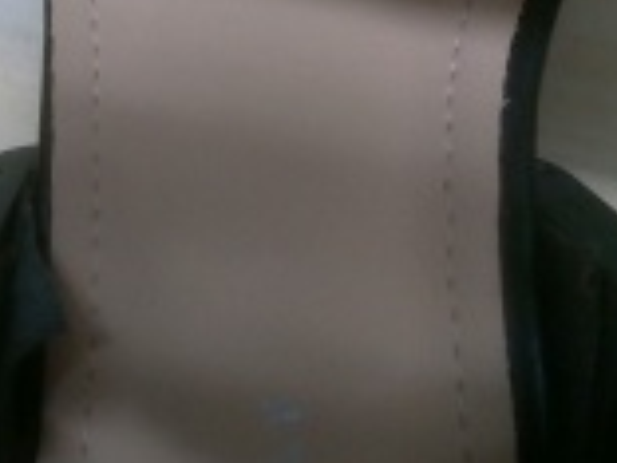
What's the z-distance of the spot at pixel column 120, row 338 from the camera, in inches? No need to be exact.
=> 3 in.
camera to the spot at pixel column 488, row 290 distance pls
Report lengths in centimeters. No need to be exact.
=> 8 cm.
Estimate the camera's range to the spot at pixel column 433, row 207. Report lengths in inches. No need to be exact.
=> 3 in.
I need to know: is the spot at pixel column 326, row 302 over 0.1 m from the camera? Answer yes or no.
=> No.
